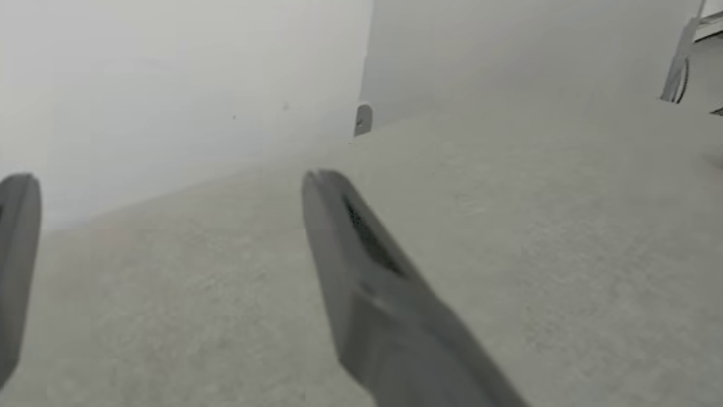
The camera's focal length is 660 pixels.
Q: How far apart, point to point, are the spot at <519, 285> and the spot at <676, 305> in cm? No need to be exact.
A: 5 cm
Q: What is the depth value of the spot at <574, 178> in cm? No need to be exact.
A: 37 cm
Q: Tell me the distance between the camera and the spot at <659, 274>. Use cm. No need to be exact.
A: 31 cm
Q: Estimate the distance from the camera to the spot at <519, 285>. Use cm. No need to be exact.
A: 29 cm
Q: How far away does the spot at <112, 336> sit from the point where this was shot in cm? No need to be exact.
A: 23 cm
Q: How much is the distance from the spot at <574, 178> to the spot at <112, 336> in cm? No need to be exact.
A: 24 cm
